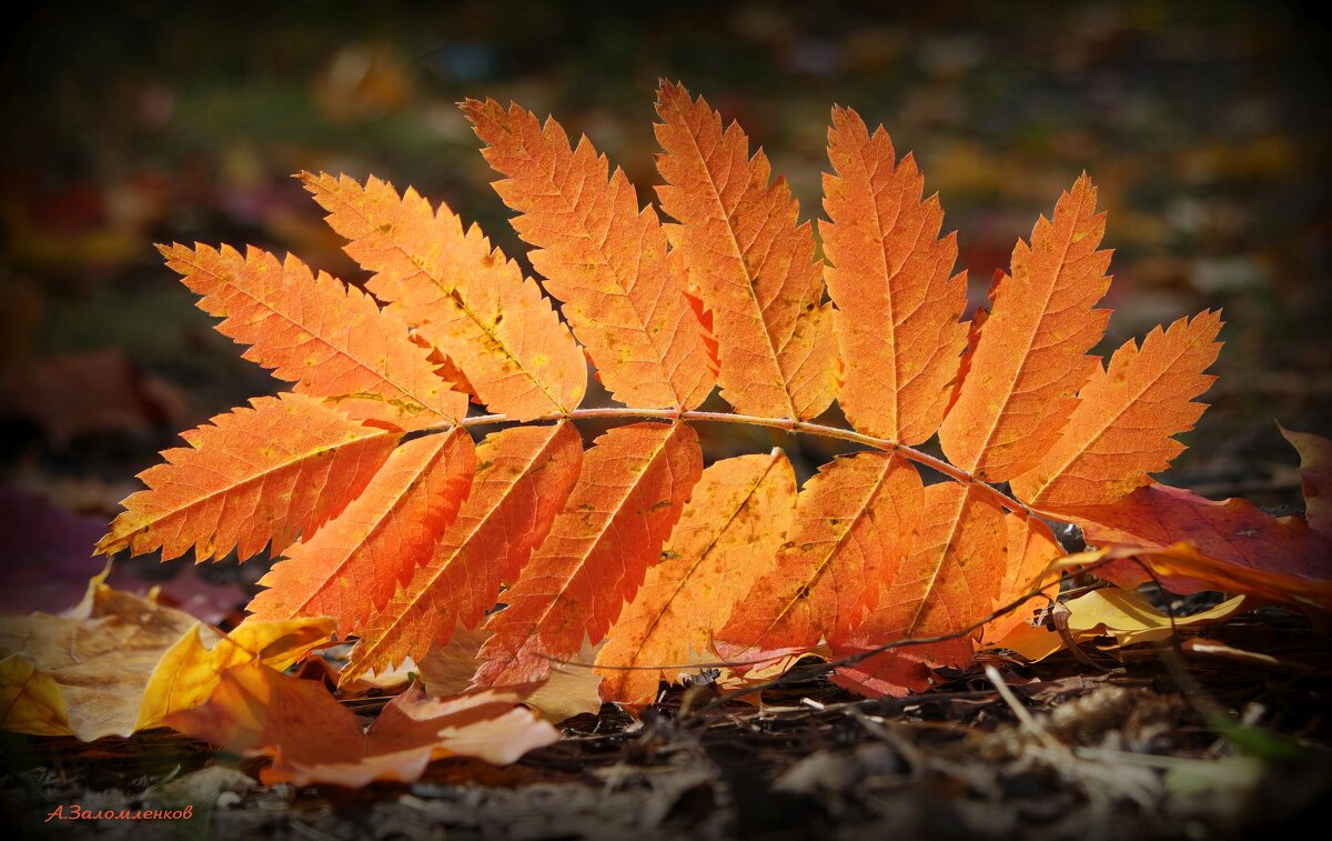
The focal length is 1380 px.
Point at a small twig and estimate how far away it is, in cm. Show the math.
Position in the image: (1023, 712)
Opposite edges: (986, 667), (1070, 756)
Size in the image = √((1070 - 986)² + (756 - 667)²) = 122 px
Actual size ≈ 1.6 cm
Depth = focal length · actual size / size in the image = 1380 · 1.6 / 122 = 18.1 cm
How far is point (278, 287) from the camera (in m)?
0.20
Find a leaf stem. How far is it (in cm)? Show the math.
Position in the image: (785, 427)
Opposite edges: (441, 427), (1037, 514)
Size in the image = √((1037 - 441)² + (514 - 427)²) = 602 px
Actual size ≈ 8.7 cm
Depth = focal length · actual size / size in the image = 1380 · 8.7 / 602 = 19.9 cm
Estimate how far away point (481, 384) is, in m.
0.20
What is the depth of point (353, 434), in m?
0.20
